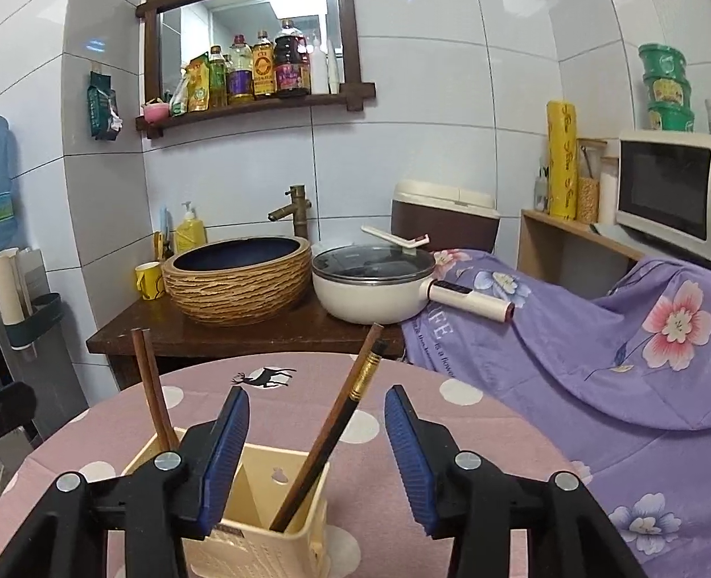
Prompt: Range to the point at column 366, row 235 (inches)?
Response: 44.2

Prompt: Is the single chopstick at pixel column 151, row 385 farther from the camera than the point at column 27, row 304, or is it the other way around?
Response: point at column 27, row 304

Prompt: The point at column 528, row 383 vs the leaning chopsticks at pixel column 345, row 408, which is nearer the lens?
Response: leaning chopsticks at pixel column 345, row 408

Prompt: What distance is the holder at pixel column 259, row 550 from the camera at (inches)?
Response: 6.9

